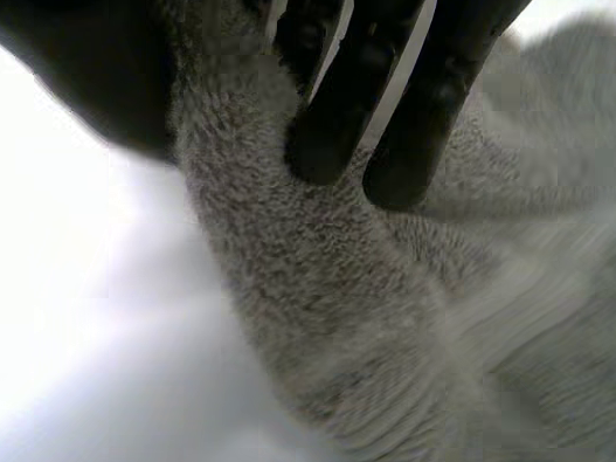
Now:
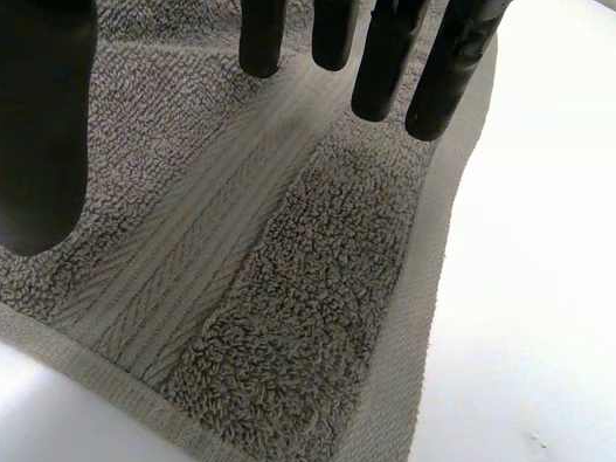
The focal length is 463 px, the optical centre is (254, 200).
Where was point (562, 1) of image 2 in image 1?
out of view
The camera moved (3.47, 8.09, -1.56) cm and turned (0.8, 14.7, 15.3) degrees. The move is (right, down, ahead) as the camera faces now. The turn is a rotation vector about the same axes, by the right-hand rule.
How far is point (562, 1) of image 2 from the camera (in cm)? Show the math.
In image 1: out of view, so can't triangulate
Estimated depth ≈ 54.2 cm
